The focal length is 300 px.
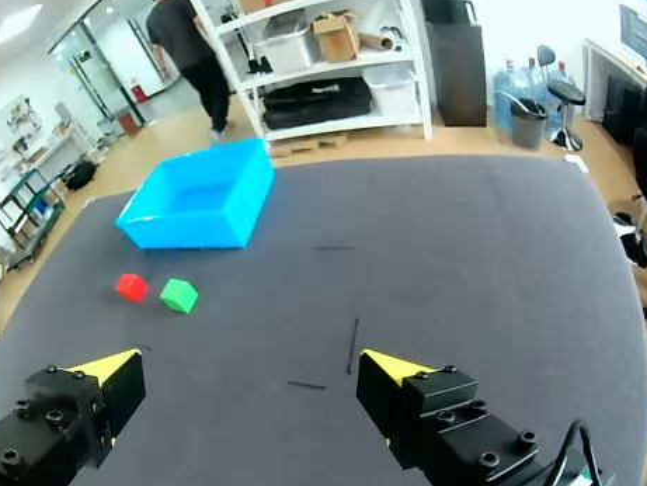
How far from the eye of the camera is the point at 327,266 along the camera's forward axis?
1.118 ft

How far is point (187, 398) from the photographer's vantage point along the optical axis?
257 mm

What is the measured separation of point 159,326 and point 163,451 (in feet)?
0.546

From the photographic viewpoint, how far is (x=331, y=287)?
32.0cm

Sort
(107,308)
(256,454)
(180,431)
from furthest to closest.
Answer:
(107,308) > (180,431) > (256,454)

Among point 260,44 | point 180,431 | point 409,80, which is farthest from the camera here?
point 409,80

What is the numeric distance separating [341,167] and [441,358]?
0.319m

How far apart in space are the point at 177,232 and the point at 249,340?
0.642 ft

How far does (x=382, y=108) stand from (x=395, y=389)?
72.61 inches

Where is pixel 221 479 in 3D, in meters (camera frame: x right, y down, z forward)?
(-0.080, 0.216, 0.194)

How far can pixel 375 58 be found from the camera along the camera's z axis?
4.532 ft

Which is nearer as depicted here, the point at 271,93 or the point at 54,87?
the point at 271,93

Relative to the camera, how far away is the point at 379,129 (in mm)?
1876

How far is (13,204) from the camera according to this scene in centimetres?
213.1

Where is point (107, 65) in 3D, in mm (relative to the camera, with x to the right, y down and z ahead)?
(-2854, -2613, 2800)

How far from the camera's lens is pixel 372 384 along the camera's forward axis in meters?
0.098

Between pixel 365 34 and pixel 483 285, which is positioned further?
pixel 365 34

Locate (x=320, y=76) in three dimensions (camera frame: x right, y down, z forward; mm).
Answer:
(32, -1172, 1876)

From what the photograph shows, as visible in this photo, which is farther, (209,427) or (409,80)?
(409,80)

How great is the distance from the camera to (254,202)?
1.337 feet

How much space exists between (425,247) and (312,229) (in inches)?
5.75

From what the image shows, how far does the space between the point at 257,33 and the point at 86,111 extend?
362.2 cm

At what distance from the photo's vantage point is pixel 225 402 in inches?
9.85
